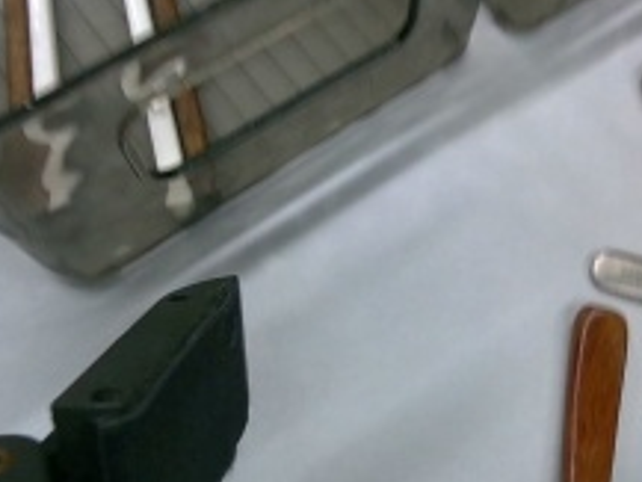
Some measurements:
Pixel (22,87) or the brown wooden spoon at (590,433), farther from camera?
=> Pixel (22,87).
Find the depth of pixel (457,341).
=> 18.5 cm.
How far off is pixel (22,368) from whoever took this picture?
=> 18.5 cm.
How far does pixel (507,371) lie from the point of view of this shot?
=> 18.1 cm.
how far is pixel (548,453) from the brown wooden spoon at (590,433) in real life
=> 1.3 cm.
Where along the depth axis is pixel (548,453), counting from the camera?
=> 17.1 cm.
